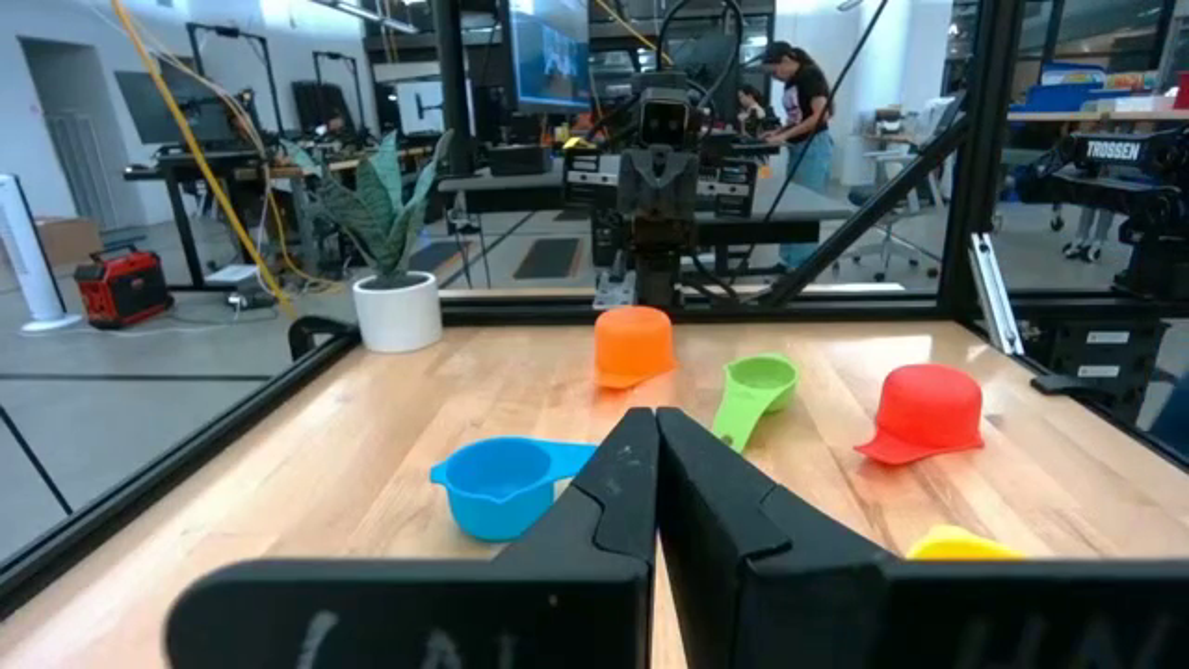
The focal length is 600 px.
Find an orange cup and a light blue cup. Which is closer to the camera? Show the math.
Orange cup: pixel (634, 327), depth ≈ 58.8 cm
Light blue cup: pixel (496, 474), depth ≈ 41.1 cm
Comparison: 41.1 < 58.8
Closer: light blue cup
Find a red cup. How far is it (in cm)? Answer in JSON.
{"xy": [931, 402], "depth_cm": 45.2}
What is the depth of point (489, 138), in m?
1.253
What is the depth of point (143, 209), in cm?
527.9
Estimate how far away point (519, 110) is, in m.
1.102
